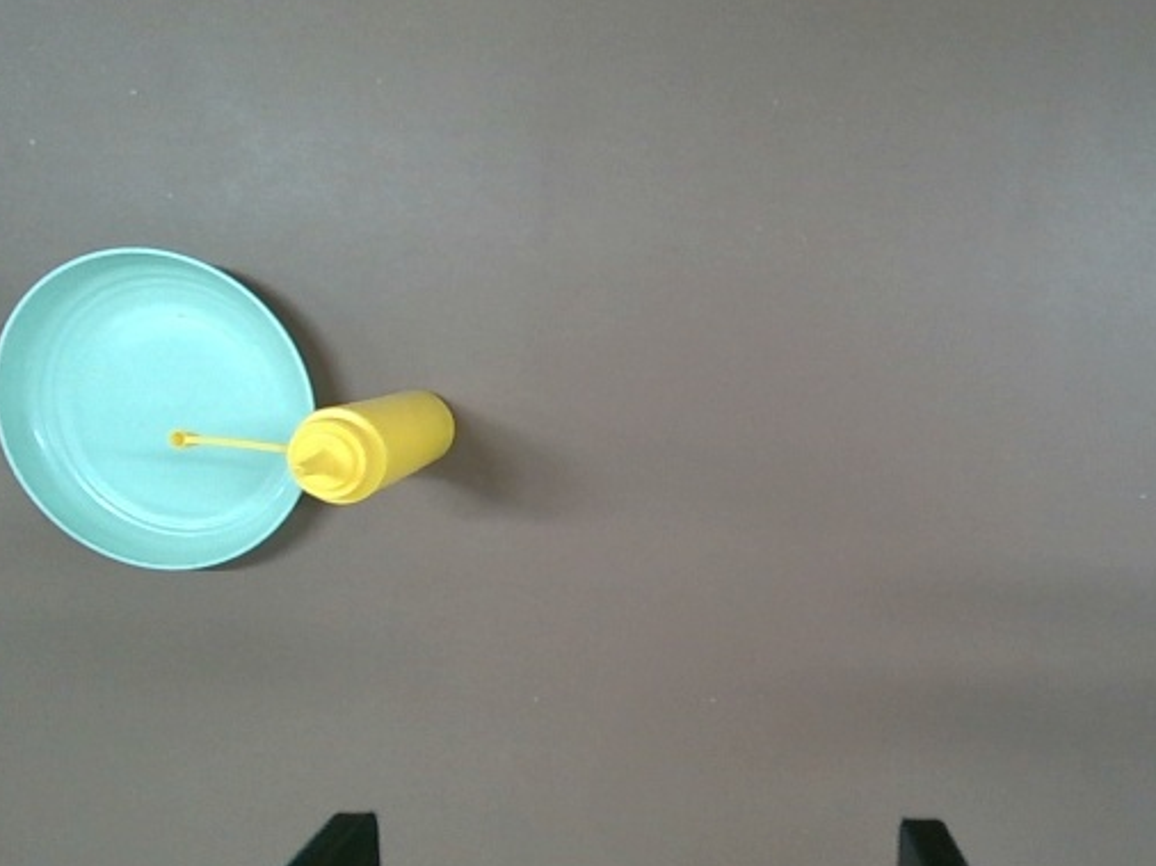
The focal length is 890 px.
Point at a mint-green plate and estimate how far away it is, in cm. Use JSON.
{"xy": [133, 346], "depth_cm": 55.1}
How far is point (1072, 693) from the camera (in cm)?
60.3
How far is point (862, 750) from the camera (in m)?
0.611
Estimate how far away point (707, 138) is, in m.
0.532
